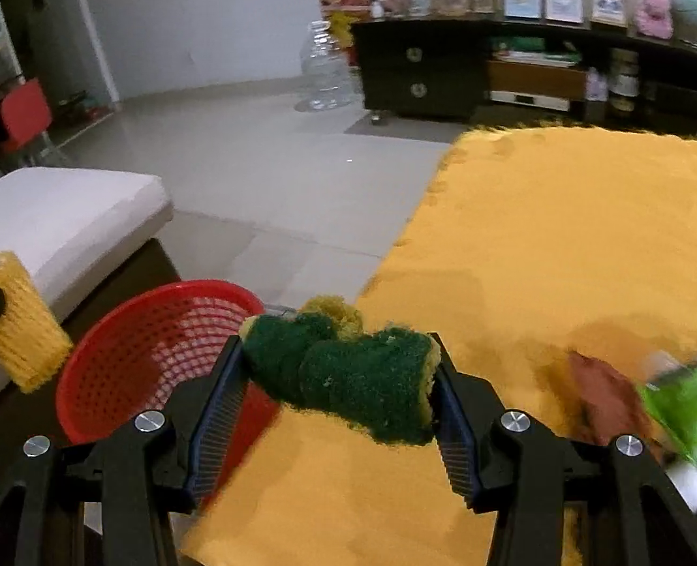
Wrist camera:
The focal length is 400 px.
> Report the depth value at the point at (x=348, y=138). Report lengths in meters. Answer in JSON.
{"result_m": 1.522}
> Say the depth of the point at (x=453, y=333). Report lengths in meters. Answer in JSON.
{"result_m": 0.300}
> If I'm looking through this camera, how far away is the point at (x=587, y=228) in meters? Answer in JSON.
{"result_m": 0.358}
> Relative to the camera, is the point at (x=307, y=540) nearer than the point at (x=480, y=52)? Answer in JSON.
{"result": true}
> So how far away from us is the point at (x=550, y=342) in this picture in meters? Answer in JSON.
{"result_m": 0.276}
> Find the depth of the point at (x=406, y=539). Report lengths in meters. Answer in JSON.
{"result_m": 0.197}
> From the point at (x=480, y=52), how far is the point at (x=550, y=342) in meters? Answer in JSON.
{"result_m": 1.253}
